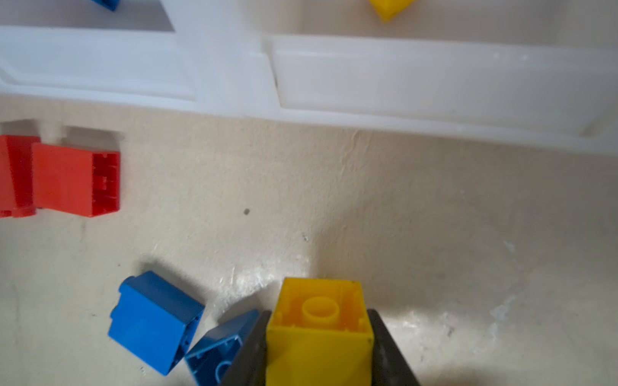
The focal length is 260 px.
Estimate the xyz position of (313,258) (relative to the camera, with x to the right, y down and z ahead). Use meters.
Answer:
(0.002, 0.030, 0.127)

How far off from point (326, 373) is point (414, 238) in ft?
0.21

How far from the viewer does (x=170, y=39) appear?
7.9 centimetres

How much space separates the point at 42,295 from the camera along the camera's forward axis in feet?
0.57

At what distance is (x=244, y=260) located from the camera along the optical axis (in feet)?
0.45

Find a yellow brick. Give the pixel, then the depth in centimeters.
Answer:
(319, 352), 7.8 centimeters

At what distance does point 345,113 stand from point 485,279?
92 millimetres

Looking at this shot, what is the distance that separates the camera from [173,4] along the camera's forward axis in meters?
0.06

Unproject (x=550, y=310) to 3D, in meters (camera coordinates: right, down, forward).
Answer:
(0.101, 0.046, 0.105)

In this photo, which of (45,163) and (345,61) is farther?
(45,163)

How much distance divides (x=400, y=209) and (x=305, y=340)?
65 mm

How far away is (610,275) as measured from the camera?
0.10m

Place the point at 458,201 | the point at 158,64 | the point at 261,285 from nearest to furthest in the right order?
1. the point at 158,64
2. the point at 458,201
3. the point at 261,285

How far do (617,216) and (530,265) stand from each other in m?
0.04

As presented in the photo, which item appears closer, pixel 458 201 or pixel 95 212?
pixel 458 201

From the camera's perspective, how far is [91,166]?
0.13 metres

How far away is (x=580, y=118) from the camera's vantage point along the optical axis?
0.212 feet

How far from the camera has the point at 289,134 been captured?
0.399ft
